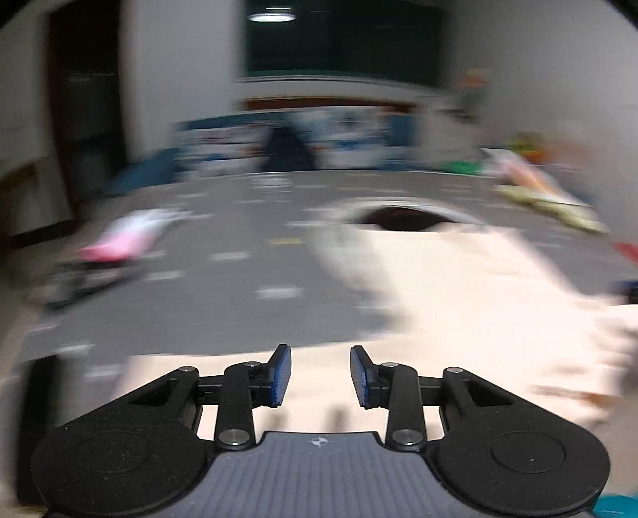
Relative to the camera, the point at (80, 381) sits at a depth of 0.202 meters.
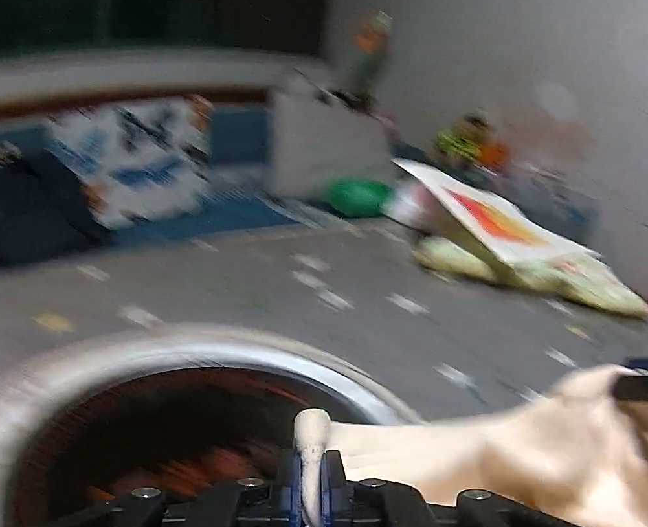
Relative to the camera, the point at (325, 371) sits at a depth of 0.346 meters.
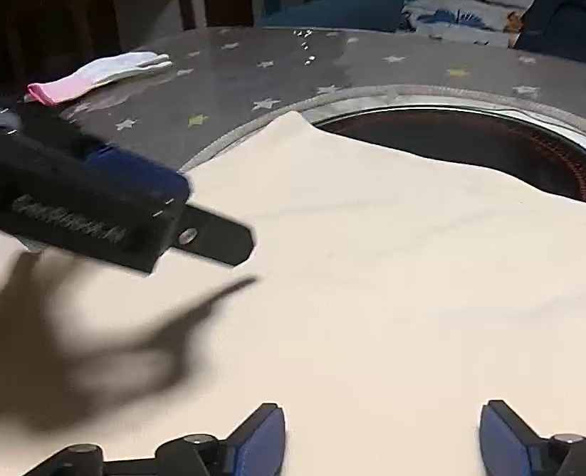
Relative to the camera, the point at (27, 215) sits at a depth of 0.136 meters.
